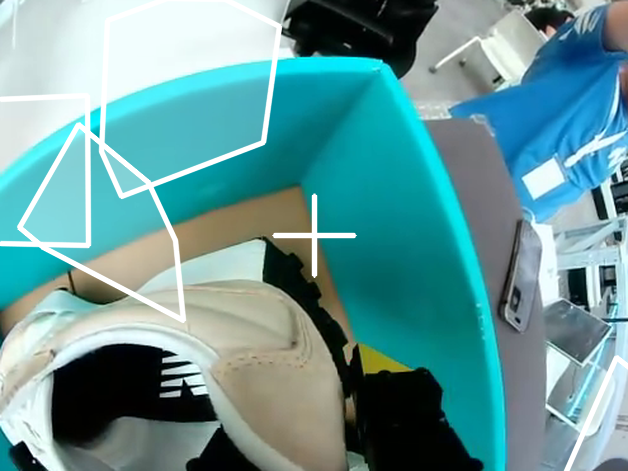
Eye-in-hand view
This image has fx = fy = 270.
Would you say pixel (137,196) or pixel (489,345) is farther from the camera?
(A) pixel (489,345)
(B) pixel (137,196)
(B) pixel (137,196)
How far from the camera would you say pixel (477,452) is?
3 in
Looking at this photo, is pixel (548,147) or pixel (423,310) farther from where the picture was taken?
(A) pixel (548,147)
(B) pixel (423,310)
(A) pixel (548,147)
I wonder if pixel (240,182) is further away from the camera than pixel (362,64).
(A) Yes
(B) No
(A) Yes
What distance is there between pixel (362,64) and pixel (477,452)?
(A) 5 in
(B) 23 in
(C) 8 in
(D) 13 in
(C) 8 in
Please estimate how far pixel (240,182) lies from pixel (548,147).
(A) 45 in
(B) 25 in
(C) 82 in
(B) 25 in
